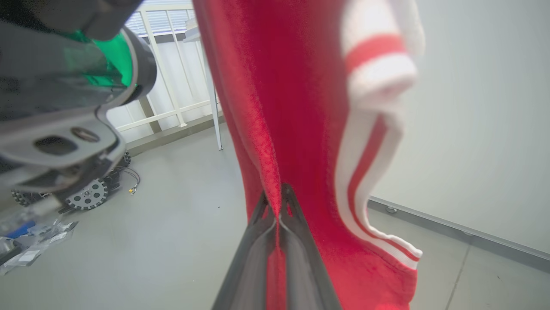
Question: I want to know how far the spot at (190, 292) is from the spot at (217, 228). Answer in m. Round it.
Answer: Around 0.22 meters, point to point.

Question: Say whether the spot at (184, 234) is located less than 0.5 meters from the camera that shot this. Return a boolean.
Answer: false

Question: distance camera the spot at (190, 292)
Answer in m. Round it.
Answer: About 0.56 meters.

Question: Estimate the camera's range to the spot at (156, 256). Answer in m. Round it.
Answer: The spot at (156, 256) sits about 0.66 meters away.

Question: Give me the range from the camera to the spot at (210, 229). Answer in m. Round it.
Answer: I'd estimate 0.73 meters.

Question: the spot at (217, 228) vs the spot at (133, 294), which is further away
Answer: The spot at (217, 228) is the more distant one.

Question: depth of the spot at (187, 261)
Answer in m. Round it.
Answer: The camera is 0.63 meters from the spot at (187, 261).

